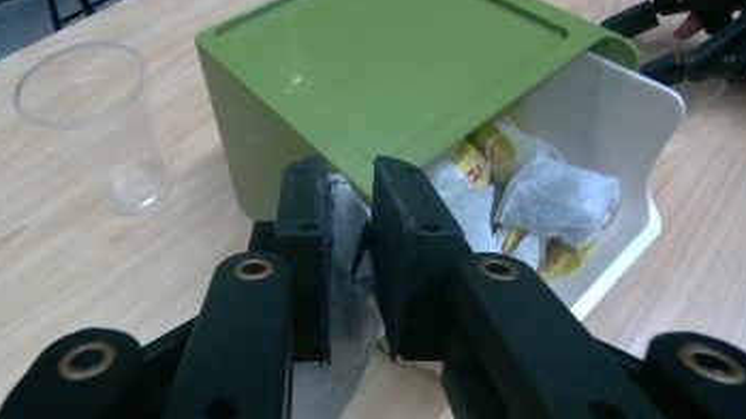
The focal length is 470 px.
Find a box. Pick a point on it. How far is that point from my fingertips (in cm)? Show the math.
Where the fingertips would meet: at (345, 212), depth ~ 11.4 cm
Box: at (364, 69), depth ~ 19.5 cm
Forward = object depth - fingertip depth = 19.5 - 11.4 = 8.1 cm
Right of the fingertips ~ 1.5 cm
Down from the fingertips ~ -5.5 cm
Total distance = sqrt(forward**2 + right**2 + down**2) = sqrt(8.1**2 + 1.5**2 + (-5.5)**2) = 9.9 cm
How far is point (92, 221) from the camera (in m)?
0.305
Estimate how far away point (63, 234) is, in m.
0.299
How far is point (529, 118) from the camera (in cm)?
24.6
